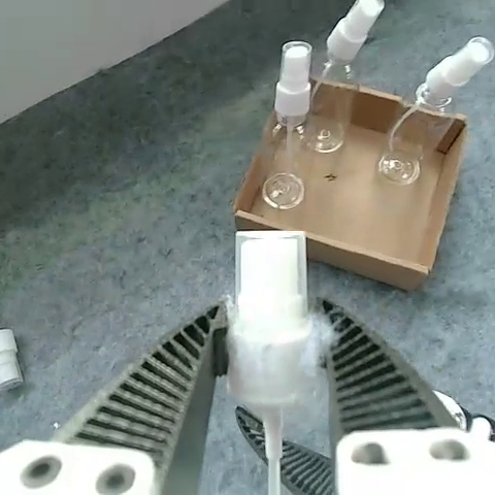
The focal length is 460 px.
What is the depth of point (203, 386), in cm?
10.6
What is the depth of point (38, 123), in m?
0.45
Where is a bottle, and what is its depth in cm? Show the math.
Pixel: (415, 134)
Opposite edges: (414, 95), (451, 118)
Size in the image = sqrt((451 - 414)^2 + (118 - 95)^2) = 44 px
Physical size ≈ 3.3 cm
Depth = focal length * physical size / size in the image = 460 * 3.3 / 44 = 34.5 cm
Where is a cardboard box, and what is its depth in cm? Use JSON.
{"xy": [371, 227], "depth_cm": 39.3}
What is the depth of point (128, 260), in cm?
38.7
